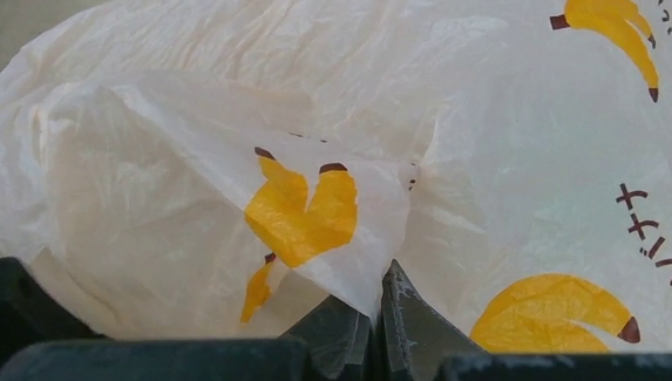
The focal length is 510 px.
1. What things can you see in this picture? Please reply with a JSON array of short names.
["plastic bag", "gripper"]
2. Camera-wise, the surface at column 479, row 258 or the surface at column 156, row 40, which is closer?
The surface at column 479, row 258
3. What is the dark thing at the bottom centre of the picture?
It is the dark gripper, with its jaws pointing up into the scene.
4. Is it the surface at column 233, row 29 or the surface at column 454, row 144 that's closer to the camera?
The surface at column 454, row 144
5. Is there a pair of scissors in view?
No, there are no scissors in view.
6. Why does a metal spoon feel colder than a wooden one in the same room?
Metal conducts heat away from your hand faster than wood does, so it feels colder even at the same temperature.
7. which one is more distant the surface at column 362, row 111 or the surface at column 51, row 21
The surface at column 51, row 21
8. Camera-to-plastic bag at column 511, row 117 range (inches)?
Around 5.8 inches
